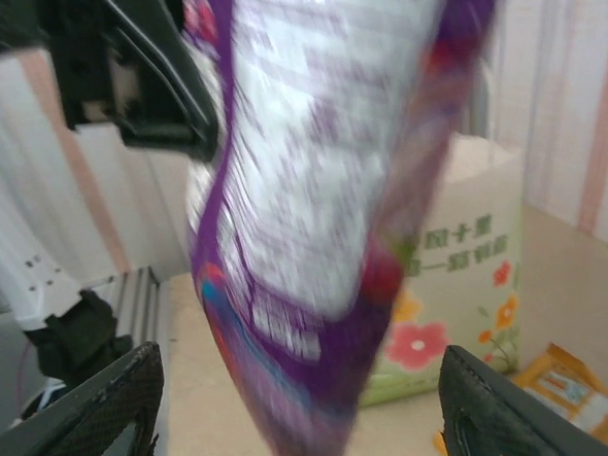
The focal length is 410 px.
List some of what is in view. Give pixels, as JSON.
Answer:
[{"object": "blurred packet", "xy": [312, 189]}]

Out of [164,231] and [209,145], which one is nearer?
[209,145]

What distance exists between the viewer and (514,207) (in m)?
0.347

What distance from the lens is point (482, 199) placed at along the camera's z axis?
13.14 inches

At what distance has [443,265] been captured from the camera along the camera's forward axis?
35.7 cm

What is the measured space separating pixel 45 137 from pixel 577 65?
2.840 feet

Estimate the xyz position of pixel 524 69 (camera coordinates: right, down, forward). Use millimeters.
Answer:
(390, -281, 719)

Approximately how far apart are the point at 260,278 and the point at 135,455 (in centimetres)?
4.5

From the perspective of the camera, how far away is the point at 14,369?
0.623 m

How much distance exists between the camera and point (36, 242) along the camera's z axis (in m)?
0.444

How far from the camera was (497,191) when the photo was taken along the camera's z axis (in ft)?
1.097

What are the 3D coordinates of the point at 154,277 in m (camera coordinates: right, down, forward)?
(-0.305, 0.101, 0.821)

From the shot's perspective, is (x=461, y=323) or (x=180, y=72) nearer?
(x=180, y=72)

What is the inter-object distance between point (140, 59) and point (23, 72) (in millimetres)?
639

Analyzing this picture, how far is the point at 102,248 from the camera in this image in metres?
0.791

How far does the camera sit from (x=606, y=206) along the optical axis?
63.7 centimetres

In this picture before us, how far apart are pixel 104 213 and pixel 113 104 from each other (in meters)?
0.660

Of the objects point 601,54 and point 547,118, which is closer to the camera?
point 601,54
